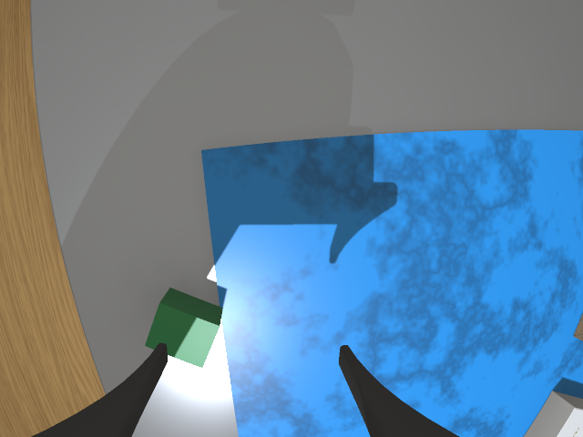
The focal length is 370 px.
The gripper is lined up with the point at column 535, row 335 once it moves 20.9 cm right and 4.0 cm down.
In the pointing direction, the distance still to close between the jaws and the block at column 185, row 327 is 3.5 cm.
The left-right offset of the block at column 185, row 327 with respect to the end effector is 3.3 cm left.
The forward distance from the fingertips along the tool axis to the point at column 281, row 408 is 6.2 cm.
